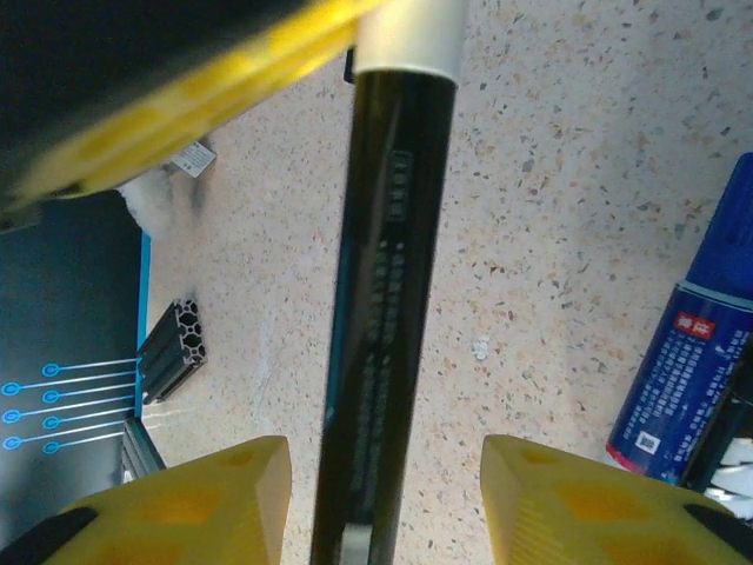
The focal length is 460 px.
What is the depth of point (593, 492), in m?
0.070
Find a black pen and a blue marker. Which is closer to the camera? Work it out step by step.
Black pen: at (382, 294), depth: about 6.0 cm
Blue marker: at (688, 341), depth: about 11.2 cm
Depths: 6.0 < 11.2
Closer to the camera: black pen
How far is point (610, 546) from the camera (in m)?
0.056
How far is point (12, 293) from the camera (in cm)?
51.9
